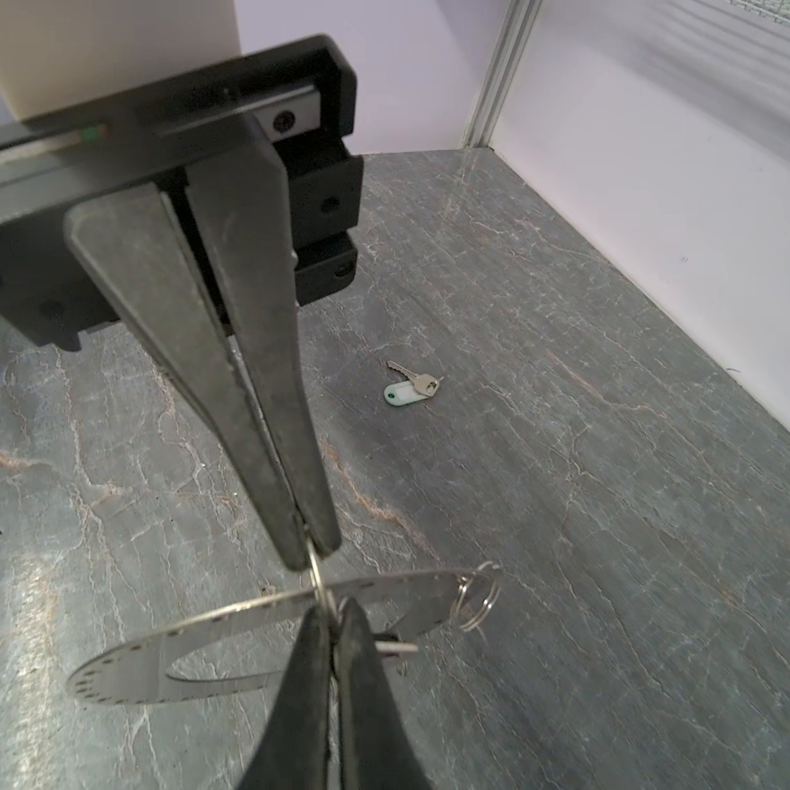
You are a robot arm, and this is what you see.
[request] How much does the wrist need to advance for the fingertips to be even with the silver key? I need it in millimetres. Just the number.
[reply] 307
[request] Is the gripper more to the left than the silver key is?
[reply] yep
